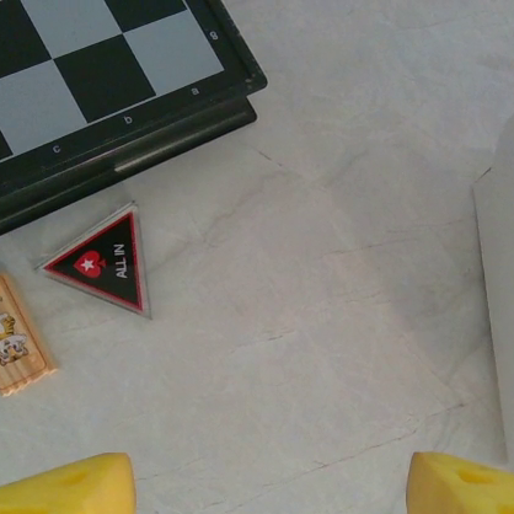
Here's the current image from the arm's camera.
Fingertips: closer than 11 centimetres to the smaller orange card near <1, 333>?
no

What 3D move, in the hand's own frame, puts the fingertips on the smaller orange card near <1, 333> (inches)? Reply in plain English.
The TCP reaches the smaller orange card near <1, 333> after a tool-frame translation of 5.5 inches to the left, 2.2 inches down and 5.9 inches forward.

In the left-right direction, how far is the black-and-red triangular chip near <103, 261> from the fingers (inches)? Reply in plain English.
Compared with the fingertips, the black-and-red triangular chip near <103, 261> sits off to the side by 3.6 inches to the left.

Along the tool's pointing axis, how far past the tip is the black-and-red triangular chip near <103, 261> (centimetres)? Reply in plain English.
Counting only the direction the gripper points, the black-and-red triangular chip near <103, 261> is ahead of the jaw tips by 18.6 centimetres.

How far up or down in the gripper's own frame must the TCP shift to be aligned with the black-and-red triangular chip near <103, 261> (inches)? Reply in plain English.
For the arm to point straight at the black-and-red triangular chip near <103, 261>, its up/down shift in gripper coordinates is 1.1 inches down.

